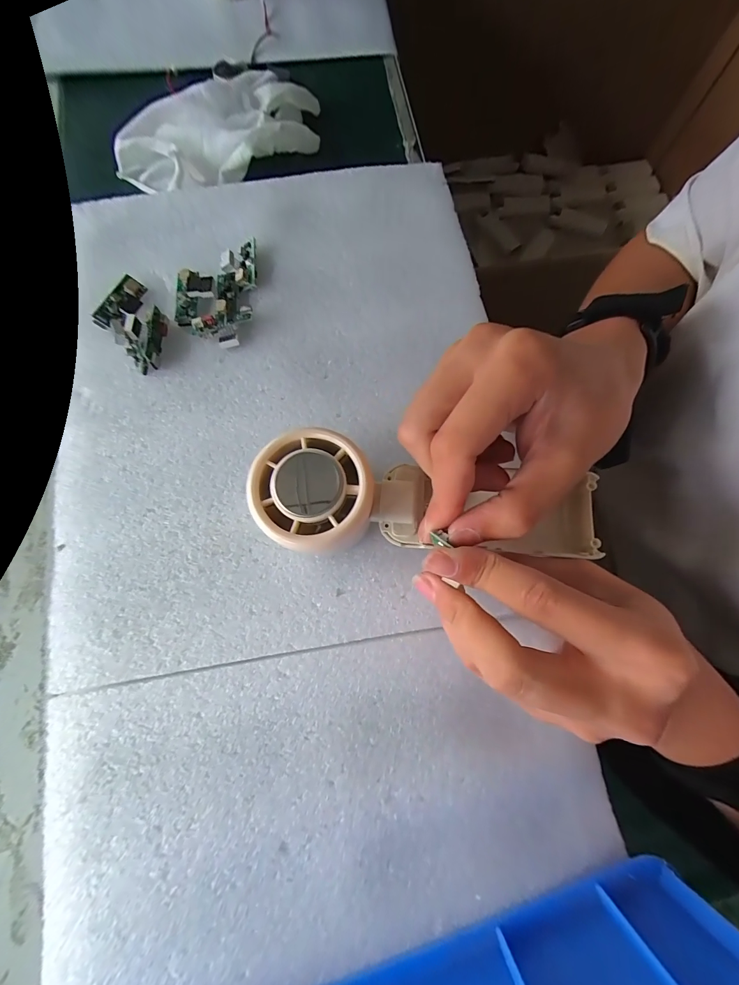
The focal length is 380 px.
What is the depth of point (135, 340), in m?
0.221
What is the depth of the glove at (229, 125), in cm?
29.6
